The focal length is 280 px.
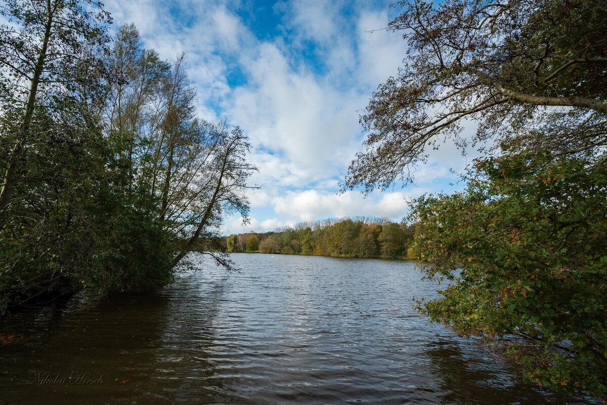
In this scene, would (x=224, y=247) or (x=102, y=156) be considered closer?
(x=102, y=156)

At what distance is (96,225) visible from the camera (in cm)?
904

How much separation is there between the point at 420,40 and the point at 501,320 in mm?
6054

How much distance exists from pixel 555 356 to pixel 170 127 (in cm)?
2209

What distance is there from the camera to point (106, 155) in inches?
343

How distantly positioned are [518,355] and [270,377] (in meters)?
6.15

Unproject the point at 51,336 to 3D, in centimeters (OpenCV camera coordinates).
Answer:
(-785, 418, 884)

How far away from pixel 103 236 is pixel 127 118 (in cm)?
1335

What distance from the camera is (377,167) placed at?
7.46 meters

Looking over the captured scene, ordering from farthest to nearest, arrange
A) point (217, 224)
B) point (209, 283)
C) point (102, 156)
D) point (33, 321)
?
point (209, 283) > point (217, 224) > point (33, 321) > point (102, 156)

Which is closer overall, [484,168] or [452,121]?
[484,168]

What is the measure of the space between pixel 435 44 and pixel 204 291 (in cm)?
1984

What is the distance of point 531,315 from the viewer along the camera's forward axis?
476 cm

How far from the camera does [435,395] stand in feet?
21.3

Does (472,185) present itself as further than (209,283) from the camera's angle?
No

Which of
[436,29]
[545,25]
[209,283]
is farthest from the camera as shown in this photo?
[209,283]

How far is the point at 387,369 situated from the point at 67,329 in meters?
10.5

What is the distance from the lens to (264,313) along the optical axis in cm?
1380

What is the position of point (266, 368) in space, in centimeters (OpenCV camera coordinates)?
(-97, 435, 742)

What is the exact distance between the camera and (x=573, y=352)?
5609 millimetres

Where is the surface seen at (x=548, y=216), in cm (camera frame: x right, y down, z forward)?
(418, 25, 484)

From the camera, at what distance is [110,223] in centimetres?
1031

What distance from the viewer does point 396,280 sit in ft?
103
